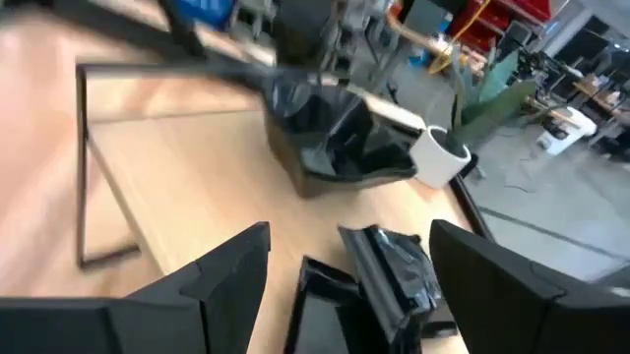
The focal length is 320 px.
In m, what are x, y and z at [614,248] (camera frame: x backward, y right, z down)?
(-2.889, 2.714, 0.622)

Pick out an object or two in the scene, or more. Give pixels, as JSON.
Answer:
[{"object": "plastic pouch", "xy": [399, 265]}]

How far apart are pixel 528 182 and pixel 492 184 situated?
0.639m

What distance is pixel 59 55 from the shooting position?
1.338 ft

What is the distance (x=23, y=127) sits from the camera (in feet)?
1.031

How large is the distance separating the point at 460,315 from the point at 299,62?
45.7cm

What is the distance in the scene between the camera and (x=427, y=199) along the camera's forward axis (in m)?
0.555

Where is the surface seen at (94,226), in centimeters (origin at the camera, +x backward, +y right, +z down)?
(-27.7, -19.4, 4.1)

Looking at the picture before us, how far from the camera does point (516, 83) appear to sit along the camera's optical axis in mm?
442

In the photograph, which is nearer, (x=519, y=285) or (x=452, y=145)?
(x=519, y=285)

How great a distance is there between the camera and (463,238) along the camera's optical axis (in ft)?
0.293

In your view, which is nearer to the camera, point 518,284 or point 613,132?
point 518,284

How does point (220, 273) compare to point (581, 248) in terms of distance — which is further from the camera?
point (581, 248)

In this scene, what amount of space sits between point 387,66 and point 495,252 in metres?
2.748

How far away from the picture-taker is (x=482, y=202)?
8.082 feet

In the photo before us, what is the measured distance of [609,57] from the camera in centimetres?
346.2

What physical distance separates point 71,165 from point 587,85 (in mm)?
4763

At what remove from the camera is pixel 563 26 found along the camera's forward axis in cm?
353.6
